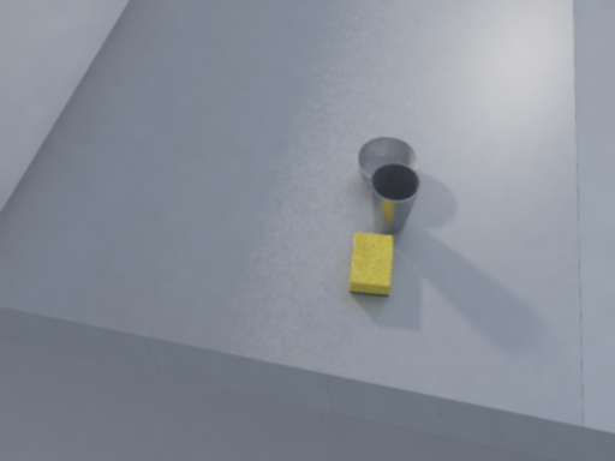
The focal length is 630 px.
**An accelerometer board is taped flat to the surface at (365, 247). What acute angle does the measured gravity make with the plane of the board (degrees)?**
90

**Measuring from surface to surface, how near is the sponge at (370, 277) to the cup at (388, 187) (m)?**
0.02

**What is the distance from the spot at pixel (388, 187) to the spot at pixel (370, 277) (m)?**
0.17

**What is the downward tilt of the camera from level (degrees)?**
56

